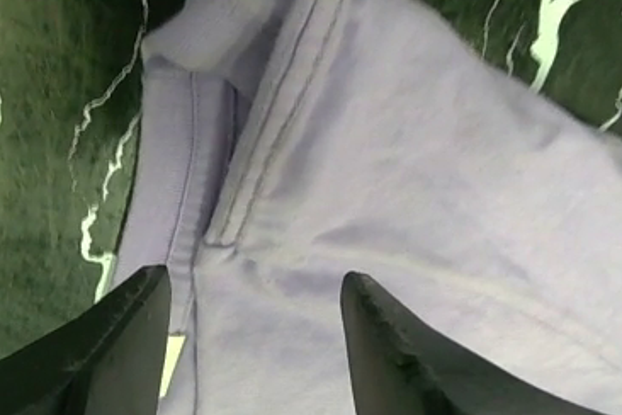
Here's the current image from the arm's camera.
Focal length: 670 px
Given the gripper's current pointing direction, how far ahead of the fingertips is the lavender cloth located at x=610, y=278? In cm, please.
roughly 5.3 cm
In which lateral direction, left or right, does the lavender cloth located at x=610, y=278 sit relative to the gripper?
right
